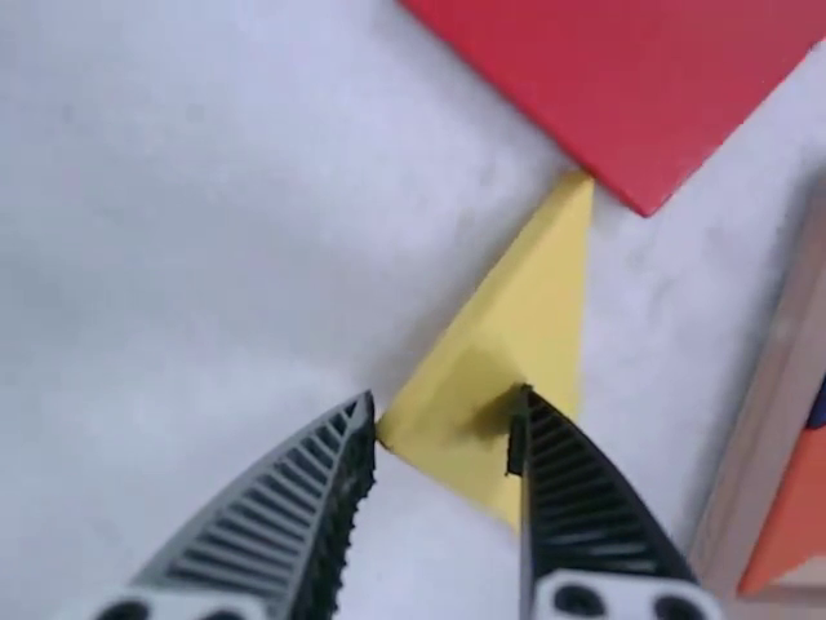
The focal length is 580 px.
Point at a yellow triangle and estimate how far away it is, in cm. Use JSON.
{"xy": [514, 335], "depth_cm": 12.0}
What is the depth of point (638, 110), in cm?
11.5
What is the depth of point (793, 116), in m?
0.122
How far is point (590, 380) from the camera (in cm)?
14.0
